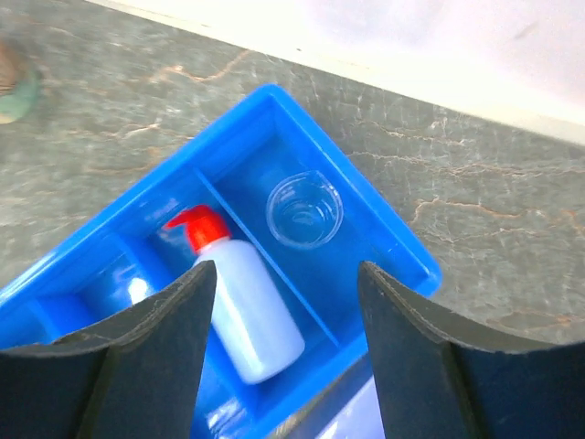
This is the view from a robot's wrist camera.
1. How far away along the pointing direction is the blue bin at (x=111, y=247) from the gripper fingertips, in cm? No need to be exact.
10 cm
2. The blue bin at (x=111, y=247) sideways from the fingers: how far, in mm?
148 mm to the left
